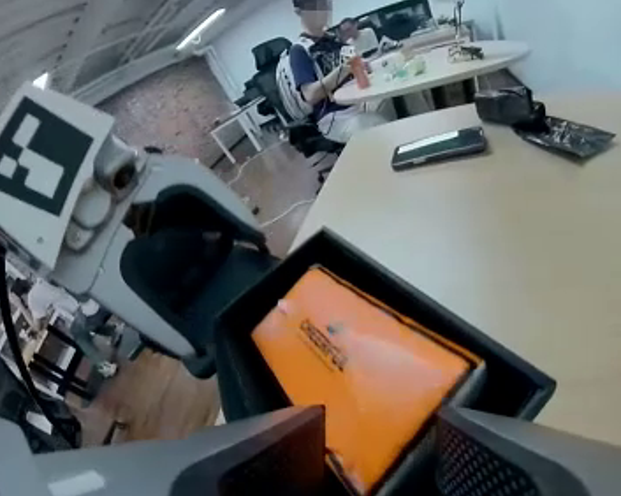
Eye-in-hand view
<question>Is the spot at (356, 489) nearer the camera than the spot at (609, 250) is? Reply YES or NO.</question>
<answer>YES</answer>
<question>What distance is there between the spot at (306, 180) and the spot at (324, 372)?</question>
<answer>Approximately 2712 millimeters</answer>
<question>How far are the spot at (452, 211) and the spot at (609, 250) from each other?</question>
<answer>Approximately 185 millimeters</answer>
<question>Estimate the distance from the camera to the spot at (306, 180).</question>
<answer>Approximately 2740 millimeters</answer>
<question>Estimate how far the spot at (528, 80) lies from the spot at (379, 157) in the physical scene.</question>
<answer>Approximately 2779 millimeters</answer>
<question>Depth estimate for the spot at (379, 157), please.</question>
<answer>Approximately 508 millimeters</answer>
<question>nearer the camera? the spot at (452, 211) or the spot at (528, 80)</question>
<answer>The spot at (452, 211)</answer>
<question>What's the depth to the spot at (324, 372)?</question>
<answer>Approximately 136 millimeters</answer>
